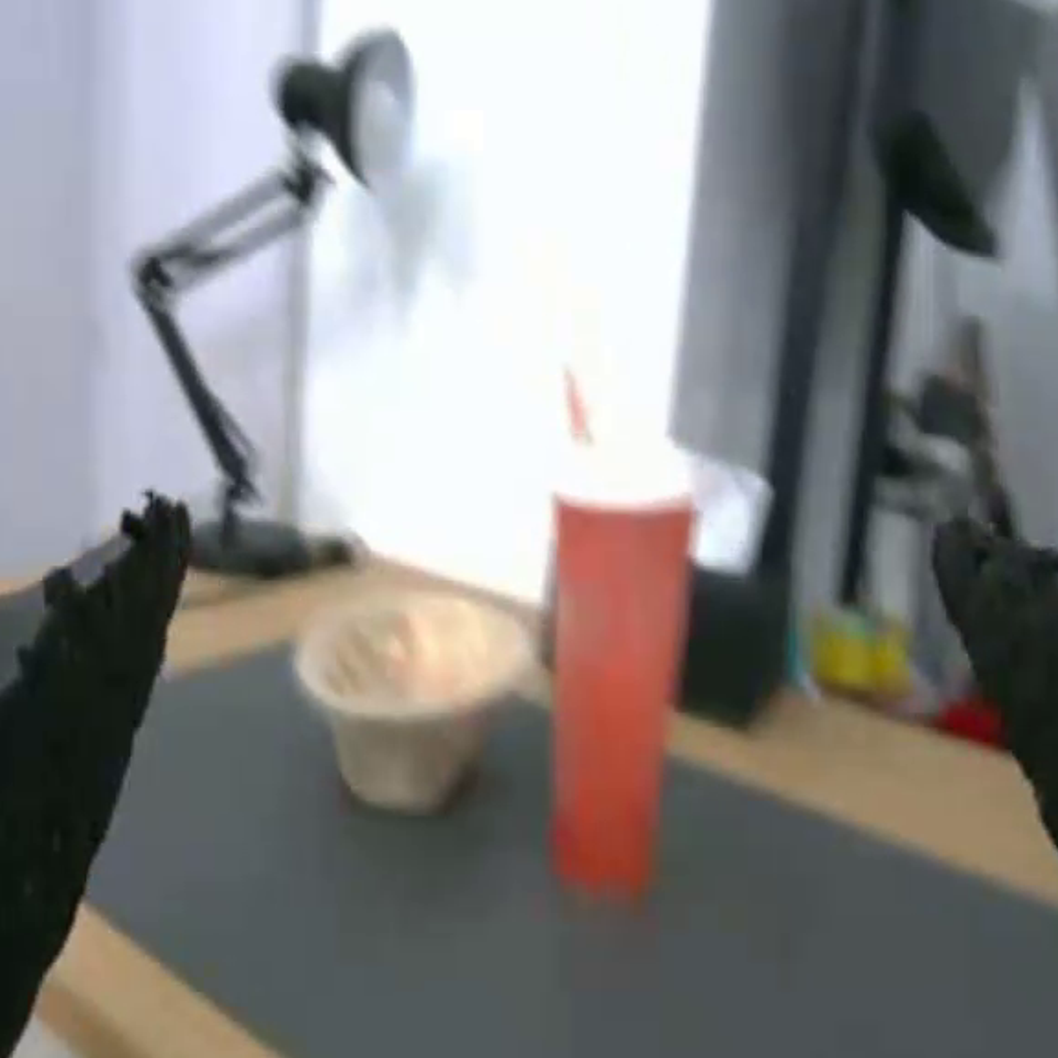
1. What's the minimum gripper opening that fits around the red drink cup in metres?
0.068 metres.
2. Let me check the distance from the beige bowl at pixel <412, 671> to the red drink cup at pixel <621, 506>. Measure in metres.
0.266 metres.
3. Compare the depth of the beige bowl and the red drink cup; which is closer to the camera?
The red drink cup.
